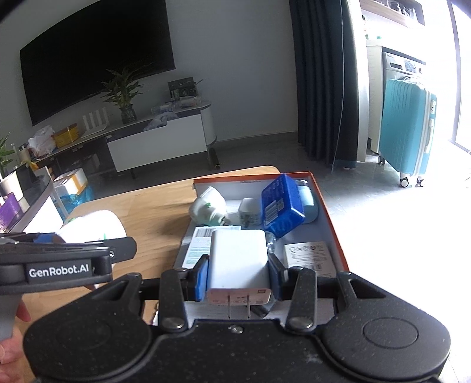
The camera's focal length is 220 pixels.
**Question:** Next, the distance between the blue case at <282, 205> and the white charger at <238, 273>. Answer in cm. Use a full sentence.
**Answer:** From the blue case at <282, 205> to the white charger at <238, 273> it is 20 centimeters.

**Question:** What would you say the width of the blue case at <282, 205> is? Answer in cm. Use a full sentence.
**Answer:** The blue case at <282, 205> has a width of 6 centimeters.

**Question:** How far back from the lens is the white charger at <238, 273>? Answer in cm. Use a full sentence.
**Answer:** In camera coordinates, the white charger at <238, 273> has a depth of 12 centimeters.

